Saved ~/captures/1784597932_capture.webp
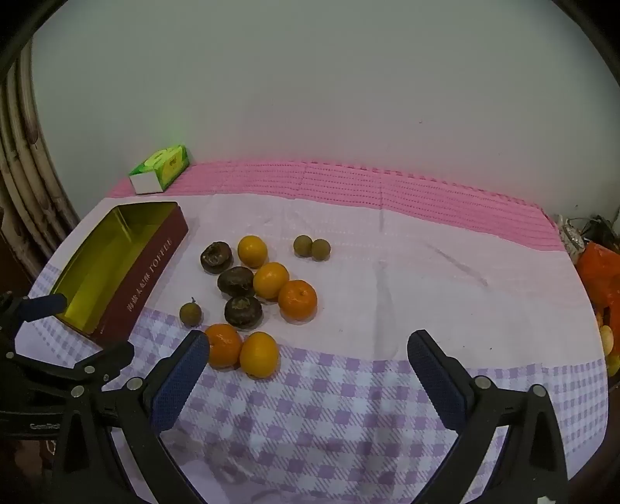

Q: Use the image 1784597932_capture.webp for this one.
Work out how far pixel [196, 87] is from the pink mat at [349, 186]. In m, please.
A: about 0.405 meters
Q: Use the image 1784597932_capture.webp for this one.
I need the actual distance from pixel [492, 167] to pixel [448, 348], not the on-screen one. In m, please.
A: about 0.430 meters
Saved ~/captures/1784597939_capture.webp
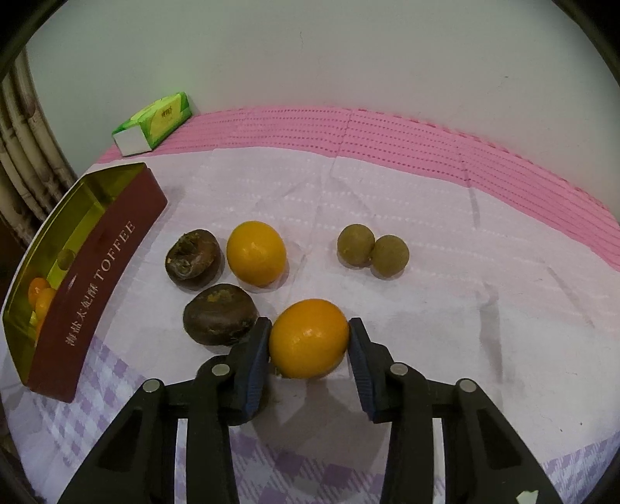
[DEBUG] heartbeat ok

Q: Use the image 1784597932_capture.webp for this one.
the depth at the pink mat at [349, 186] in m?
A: about 0.419 meters
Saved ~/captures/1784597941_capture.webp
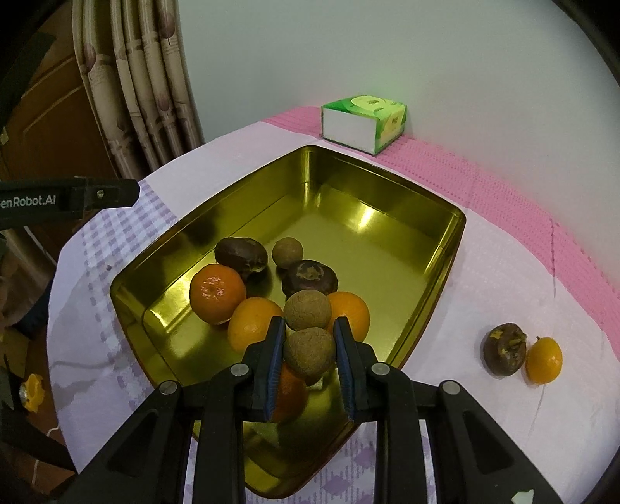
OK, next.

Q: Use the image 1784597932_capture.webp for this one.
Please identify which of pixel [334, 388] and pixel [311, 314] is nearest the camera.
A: pixel [334, 388]
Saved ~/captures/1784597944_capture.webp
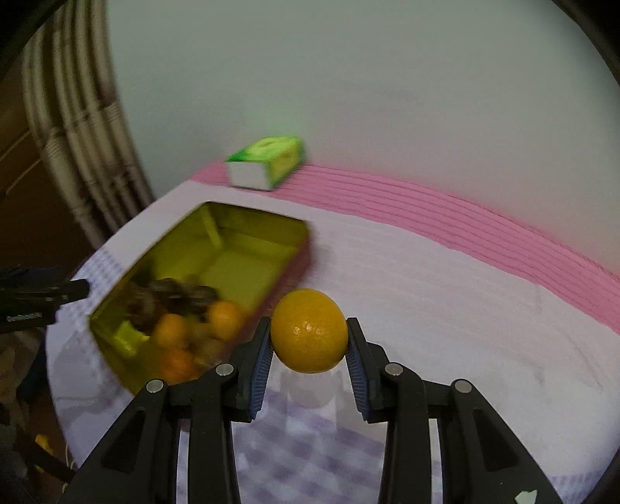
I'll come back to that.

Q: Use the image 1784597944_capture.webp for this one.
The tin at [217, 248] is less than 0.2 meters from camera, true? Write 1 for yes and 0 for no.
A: 0
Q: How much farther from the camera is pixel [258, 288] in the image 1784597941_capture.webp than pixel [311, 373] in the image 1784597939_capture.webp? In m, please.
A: 0.088 meters
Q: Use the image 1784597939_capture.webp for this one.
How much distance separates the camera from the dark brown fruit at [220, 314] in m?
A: about 0.112 meters
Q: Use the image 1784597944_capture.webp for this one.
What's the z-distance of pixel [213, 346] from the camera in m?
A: about 0.192 meters
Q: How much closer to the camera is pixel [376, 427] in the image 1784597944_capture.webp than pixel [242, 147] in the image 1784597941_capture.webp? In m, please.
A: 0.189 meters
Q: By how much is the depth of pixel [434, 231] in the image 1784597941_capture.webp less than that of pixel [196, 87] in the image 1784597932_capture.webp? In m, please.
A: 0.173 meters
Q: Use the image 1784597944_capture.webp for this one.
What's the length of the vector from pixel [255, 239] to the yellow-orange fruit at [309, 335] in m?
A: about 0.238 meters
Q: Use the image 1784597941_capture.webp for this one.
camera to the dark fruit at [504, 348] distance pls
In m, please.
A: about 0.121 meters
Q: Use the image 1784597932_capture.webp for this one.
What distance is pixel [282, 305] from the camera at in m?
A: about 0.228 meters
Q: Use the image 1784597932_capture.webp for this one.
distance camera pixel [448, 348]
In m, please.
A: about 0.208 meters
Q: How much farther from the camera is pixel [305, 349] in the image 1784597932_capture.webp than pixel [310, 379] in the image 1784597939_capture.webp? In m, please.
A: 0.102 meters
